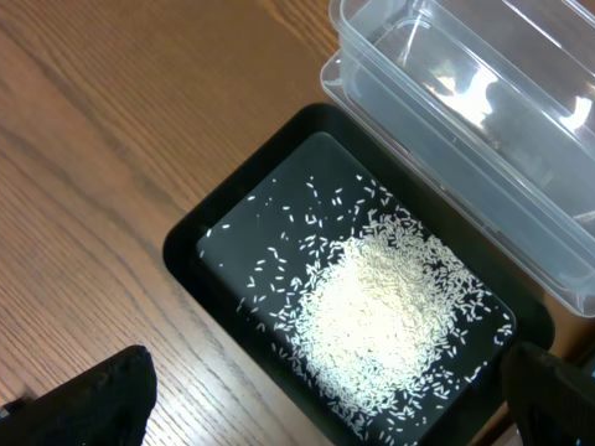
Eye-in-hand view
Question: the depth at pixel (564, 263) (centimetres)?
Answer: 29.0 cm

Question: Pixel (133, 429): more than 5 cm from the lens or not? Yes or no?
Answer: yes

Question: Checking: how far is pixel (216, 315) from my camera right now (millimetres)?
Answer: 339 mm

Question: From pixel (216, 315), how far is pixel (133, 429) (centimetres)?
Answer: 25.3 cm

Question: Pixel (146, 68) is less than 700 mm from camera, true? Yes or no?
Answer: yes

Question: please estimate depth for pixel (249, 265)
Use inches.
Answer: 13.6 in

